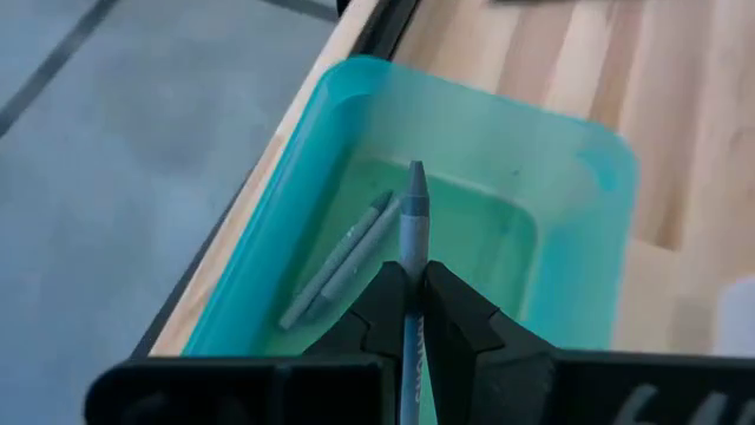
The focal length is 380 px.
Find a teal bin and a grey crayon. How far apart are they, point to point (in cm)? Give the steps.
Teal bin: at (531, 169), depth ≈ 19.8 cm
Grey crayon: at (345, 247), depth ≈ 21.0 cm
Gap across the image ≈ 10.6 cm
Depth gap = 21.0 − 19.8 = 1.2 cm
Total distance = √(gap across the image² + depth gap²) = √(10.6² + 1.2²) = 10.7 cm
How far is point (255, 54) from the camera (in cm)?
107.8
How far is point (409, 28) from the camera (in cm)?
27.3
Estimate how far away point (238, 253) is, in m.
0.16
